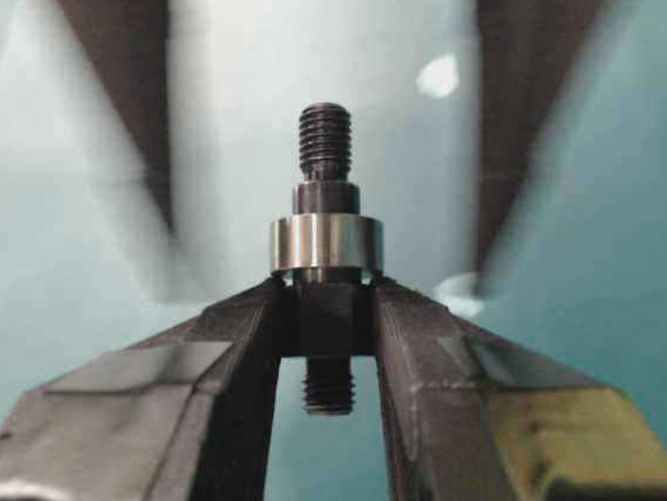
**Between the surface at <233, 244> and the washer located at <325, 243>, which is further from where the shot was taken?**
The surface at <233, 244>, it's more distant.

